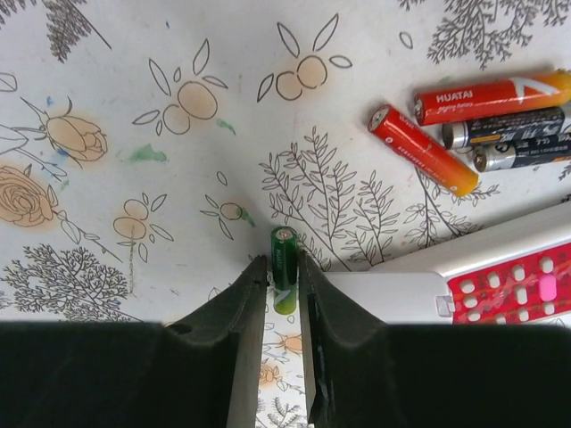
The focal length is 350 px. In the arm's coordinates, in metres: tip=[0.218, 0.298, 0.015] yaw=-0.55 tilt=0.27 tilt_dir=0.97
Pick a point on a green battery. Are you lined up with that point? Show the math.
Green battery: pixel (284, 240)
Going straight down, the gripper lands at: (282, 262)
Error right in the image ≈ 0.001 m
Error up in the image ≈ 0.016 m
Image right, in the arm's axes = (cos(yaw), sin(yaw)) = (cos(-0.55), sin(-0.55)) = (0.853, -0.523)
Image up, in the arm's axes = (-sin(yaw), cos(yaw)) = (0.523, 0.853)
Move = error right × image right + error up × image up = 0.001 × (0.853, -0.523) + 0.016 × (0.523, 0.853) = (0.009, 0.013) m
Target = tip + move = (0.218, 0.298) + (0.009, 0.013) = (0.227, 0.311) m
Length of the move = √(0.009² + 0.013²) = 0.016 m
Lined up (within 0.02 m)? 0.016 < 0.02, so yes
